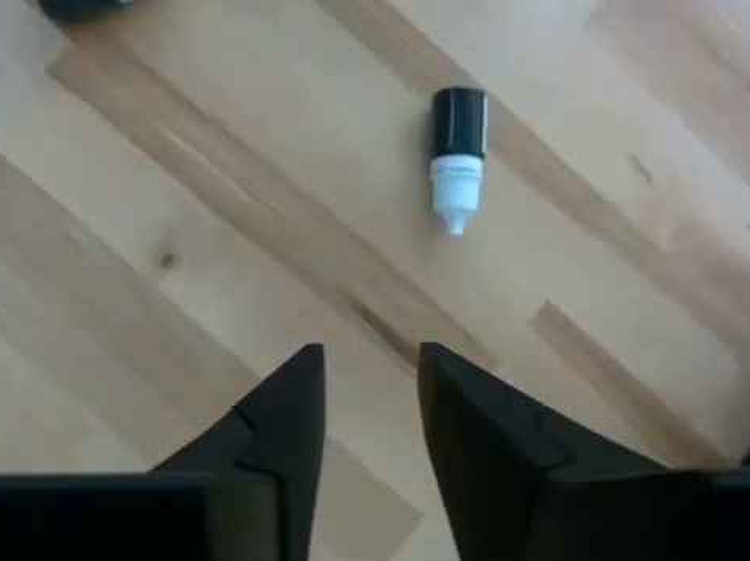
The z-distance from the camera to the small bottle at column 457, row 102 is 16.9 cm.
Measured along its longest side, the small bottle at column 457, row 102 is about 4.8 cm.
To grasp the small bottle at column 457, row 102, the gripper must open about 1.6 cm.
